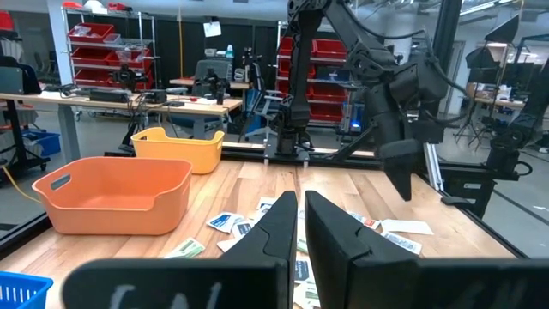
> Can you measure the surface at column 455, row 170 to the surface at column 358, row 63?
0.469 m
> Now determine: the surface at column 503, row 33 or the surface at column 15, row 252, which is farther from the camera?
the surface at column 503, row 33
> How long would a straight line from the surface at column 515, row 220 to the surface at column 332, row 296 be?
3.062 m
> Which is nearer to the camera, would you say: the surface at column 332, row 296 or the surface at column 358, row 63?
the surface at column 332, row 296
